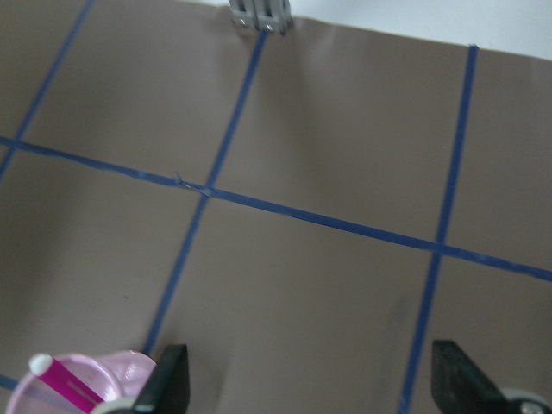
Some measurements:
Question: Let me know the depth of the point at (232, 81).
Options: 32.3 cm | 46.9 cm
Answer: 46.9 cm

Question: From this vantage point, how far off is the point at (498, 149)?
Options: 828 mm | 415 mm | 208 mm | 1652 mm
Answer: 415 mm

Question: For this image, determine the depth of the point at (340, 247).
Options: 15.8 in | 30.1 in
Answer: 15.8 in

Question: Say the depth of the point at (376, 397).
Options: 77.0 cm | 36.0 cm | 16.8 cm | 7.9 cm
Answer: 36.0 cm

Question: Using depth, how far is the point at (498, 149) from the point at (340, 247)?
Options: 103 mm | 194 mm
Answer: 194 mm

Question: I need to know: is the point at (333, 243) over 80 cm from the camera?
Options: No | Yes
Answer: No

